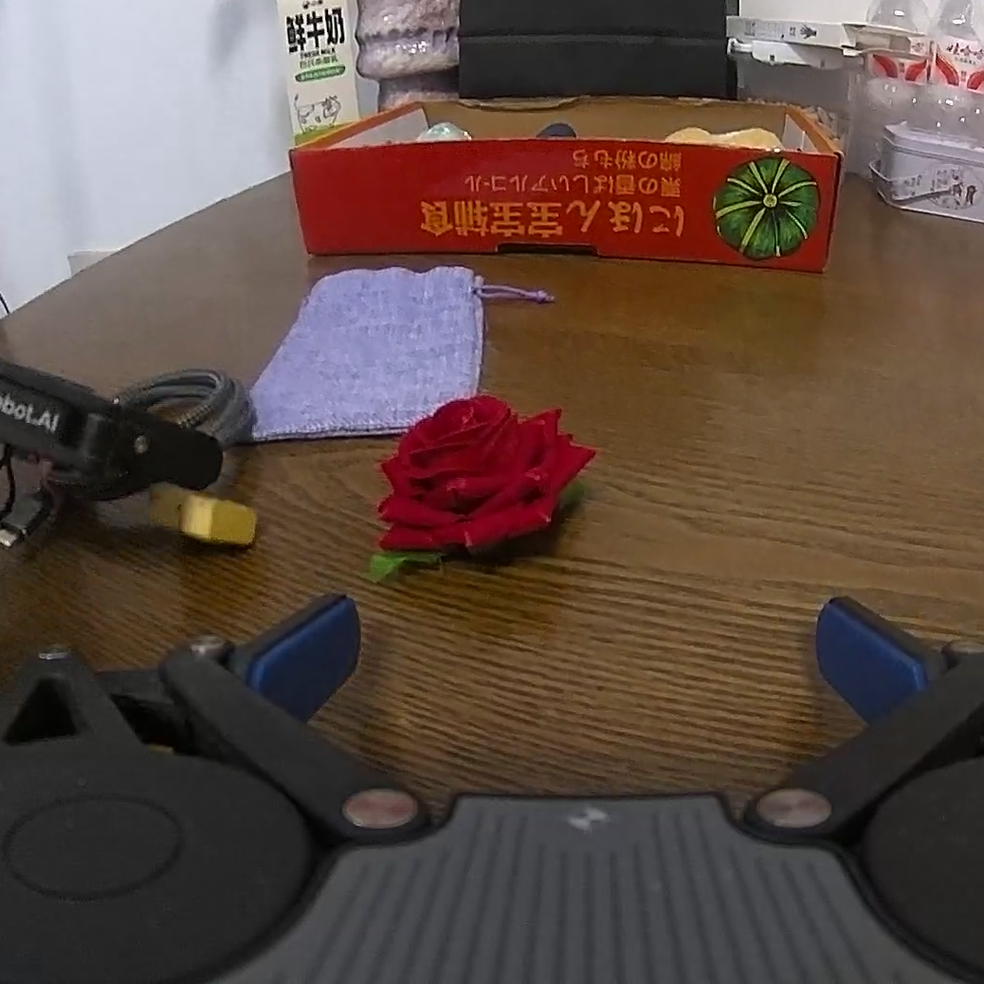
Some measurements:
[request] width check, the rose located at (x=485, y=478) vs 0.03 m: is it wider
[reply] yes
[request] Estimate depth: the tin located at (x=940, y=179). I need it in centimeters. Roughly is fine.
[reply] I'd estimate 50 cm.
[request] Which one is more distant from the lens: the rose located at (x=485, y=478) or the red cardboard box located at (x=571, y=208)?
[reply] Probably the red cardboard box.
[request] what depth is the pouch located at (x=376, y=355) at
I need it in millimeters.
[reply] Roughly 289 mm from the viewpoint.
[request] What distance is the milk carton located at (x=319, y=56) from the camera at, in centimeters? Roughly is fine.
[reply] 59 cm or so.
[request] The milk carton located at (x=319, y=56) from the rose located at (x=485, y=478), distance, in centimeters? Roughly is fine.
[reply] roughly 61 cm
